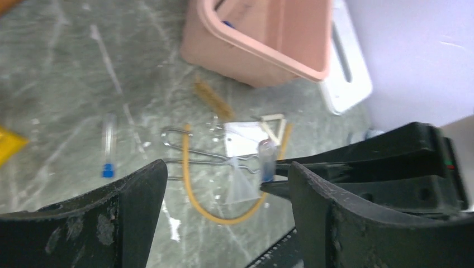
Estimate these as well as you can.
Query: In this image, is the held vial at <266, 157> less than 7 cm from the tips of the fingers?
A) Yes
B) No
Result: A)
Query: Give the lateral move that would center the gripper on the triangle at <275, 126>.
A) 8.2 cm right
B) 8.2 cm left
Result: A)
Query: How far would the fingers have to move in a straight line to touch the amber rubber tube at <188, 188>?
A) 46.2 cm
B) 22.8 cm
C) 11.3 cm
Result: B)
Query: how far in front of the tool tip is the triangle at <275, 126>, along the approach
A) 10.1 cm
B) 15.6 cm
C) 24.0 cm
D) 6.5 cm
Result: C)
